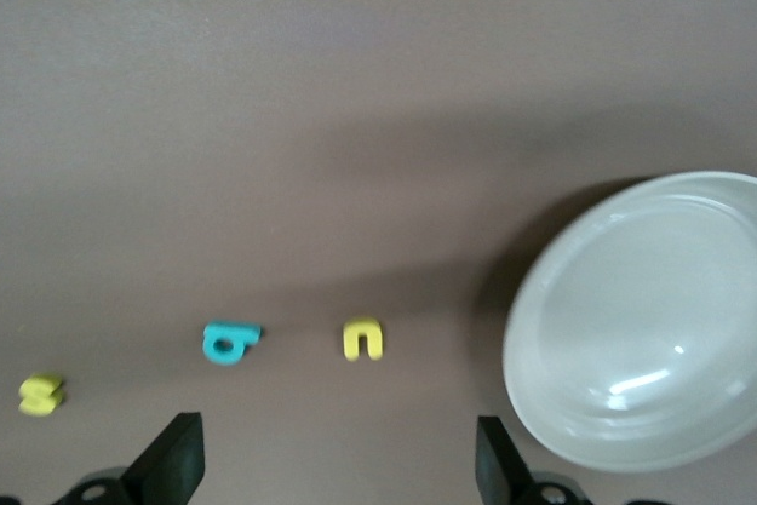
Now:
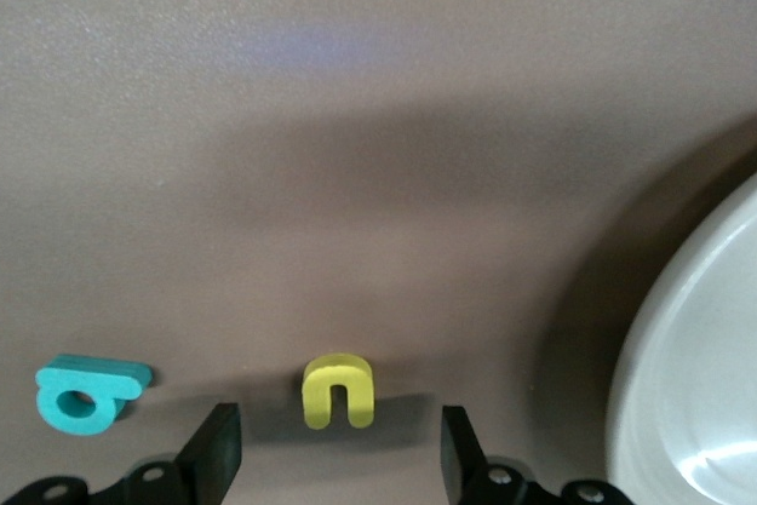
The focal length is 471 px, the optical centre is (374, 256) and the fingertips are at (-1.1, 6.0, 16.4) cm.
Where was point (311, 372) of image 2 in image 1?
[348, 327]
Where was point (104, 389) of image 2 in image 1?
[239, 337]
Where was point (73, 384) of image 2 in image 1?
[222, 335]
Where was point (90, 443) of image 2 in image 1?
[225, 369]
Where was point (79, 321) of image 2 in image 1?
[224, 301]
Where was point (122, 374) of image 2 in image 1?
[248, 329]
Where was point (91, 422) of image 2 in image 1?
[231, 355]
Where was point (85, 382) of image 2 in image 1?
[228, 333]
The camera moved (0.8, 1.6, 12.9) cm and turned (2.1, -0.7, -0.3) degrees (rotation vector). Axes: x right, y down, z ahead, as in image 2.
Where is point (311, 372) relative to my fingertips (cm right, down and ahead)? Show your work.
In image 1: (348, 327)
Lens distortion: small
Corrected for the turn = (348, 327) rotated by (-2.1, 0.7, 0.3) degrees = (353, 345)
Disparity in x = 353 - 311 = 42 px
Pixels from centre = 353 - 374 = -21 px
Depth = (focal length * move right - pixels from centre * move ahead) / disparity = (471 * 0.8 - (-21) * 12.9) / 42 = (376.8 - (-270.9)) / 42 = 647.7 / 42 = 15.4 cm
Right of the camera = (x - centre x) * depth / focal length = (311 - 374) * 15.4 / 471 = -2.1 cm
Down from the camera = (y - centre y) * depth / focal length = (372 - 256) * 15.4 / 471 = 3.8 cm
Offset = (right, down, depth) - fingertips = (-2.1, 3.8, 15.4) - (-1.1, 6.0, 16.4) = (-1.0, -2.2, -1.0) cm
If I closed now, would that point be between the fingertips? no
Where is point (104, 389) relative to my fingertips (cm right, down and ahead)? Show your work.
In image 1: (239, 337)
Lens distortion: small
Corrected for the turn = (239, 337) rotated by (-2.1, 0.7, 0.3) degrees = (244, 354)
Disparity in x = 244 - 104 = 140 px
Pixels from centre = 244 - 374 = -130 px
Depth = (focal length * move right - pixels from centre * move ahead) / disparity = (471 * 0.8 - (-130) * 12.9) / 140 = (376.8 - (-1677)) / 140 = 2053.8 / 140 = 14.7 cm
Right of the camera = (x - centre x) * depth / focal length = (104 - 374) * 14.7 / 471 = -8.4 cm
Down from the camera = (y - centre y) * depth / focal length = (389 - 256) * 14.7 / 471 = 4.2 cm
Offset = (right, down, depth) - fingertips = (-8.4, 4.2, 14.7) - (-1.1, 6.0, 16.4) = (-7.3, -1.8, -1.7) cm
If I closed now, would that point be between the fingertips? no
